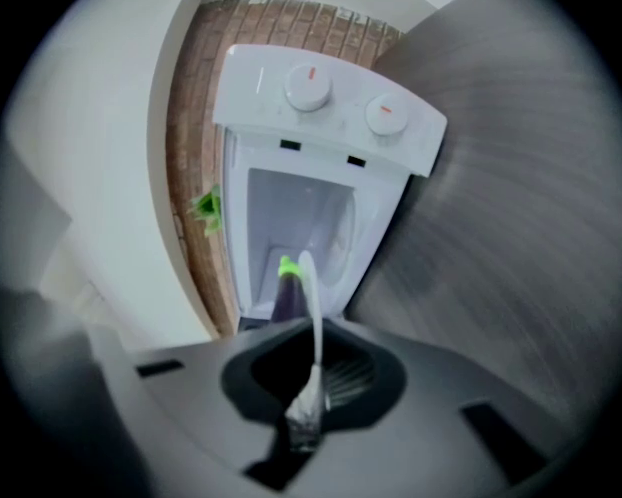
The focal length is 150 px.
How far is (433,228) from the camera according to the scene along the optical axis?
149mm

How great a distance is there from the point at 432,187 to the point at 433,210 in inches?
1.21

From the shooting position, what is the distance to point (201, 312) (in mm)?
805

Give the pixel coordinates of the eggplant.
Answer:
[287,289]

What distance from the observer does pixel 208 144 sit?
410 millimetres

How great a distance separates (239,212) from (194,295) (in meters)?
0.852

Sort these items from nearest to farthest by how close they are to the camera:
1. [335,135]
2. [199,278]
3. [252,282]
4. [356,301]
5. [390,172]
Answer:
[335,135] → [390,172] → [252,282] → [356,301] → [199,278]

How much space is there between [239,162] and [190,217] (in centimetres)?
60.2

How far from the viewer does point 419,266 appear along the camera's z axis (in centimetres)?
16.5

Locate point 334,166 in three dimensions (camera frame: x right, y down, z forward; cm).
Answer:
(2.7, -9.7, 16.2)

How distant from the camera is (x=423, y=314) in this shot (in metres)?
0.147

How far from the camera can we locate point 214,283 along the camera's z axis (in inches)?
30.82

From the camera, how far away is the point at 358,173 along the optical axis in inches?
6.61

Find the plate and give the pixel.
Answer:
(314, 305)

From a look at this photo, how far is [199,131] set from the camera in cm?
37.7

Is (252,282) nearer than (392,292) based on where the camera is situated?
No

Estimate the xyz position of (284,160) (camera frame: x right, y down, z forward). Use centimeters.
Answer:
(-3.0, -9.9, 15.4)

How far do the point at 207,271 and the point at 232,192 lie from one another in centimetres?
75.4

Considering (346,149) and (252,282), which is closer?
(346,149)
